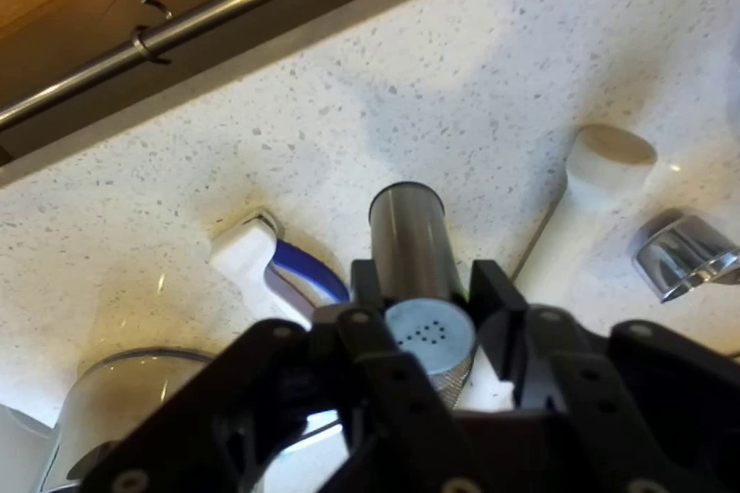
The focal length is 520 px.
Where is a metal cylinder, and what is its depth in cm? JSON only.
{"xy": [411, 243], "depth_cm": 17.5}
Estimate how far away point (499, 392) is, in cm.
39.0
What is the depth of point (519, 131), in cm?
29.0
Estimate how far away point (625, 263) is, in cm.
36.4
